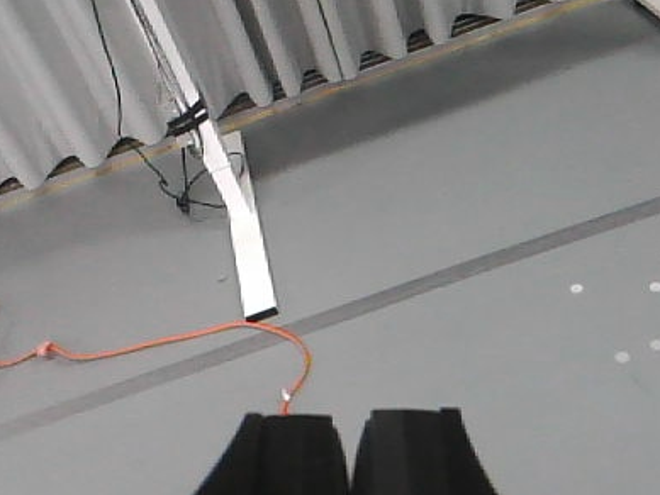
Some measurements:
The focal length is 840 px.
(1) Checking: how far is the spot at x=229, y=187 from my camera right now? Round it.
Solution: Close to 1.72 m.
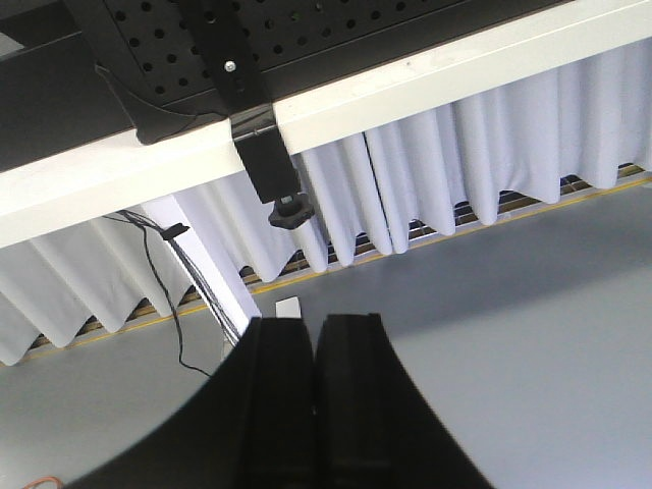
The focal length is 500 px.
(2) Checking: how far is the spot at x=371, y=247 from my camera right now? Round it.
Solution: Close to 1.41 m.
